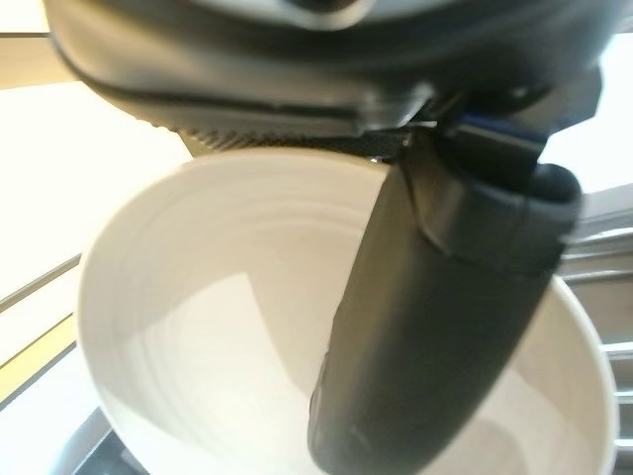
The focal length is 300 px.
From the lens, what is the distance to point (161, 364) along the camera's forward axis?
0.150 m

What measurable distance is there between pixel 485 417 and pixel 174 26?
0.144 metres

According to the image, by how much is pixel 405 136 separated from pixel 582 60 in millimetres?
30

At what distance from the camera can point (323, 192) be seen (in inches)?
3.41

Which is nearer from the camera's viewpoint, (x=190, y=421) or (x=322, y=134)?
(x=322, y=134)

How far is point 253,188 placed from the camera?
9.6 cm

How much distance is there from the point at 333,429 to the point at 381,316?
5.5cm

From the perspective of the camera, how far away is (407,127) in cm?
6.3

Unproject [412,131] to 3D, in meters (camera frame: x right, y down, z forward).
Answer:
(0.016, -0.024, 0.060)

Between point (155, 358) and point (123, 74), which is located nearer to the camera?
point (123, 74)

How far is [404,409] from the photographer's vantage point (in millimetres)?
82

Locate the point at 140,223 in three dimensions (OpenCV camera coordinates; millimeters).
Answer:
(-66, -10, 105)

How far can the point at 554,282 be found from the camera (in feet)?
0.262

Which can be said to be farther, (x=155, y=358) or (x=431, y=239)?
(x=155, y=358)

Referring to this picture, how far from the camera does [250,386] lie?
0.153 metres

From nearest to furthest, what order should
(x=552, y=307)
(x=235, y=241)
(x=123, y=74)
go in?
(x=123, y=74), (x=552, y=307), (x=235, y=241)

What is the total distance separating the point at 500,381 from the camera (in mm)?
107

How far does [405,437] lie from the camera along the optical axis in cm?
9.1

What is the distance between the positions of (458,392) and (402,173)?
5.7cm

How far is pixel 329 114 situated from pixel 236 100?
0.018 meters

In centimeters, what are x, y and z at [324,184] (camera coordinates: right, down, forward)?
(-0.2, -1.9, 8.4)

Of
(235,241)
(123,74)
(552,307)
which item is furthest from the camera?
(235,241)

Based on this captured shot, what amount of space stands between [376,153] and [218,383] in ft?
0.451
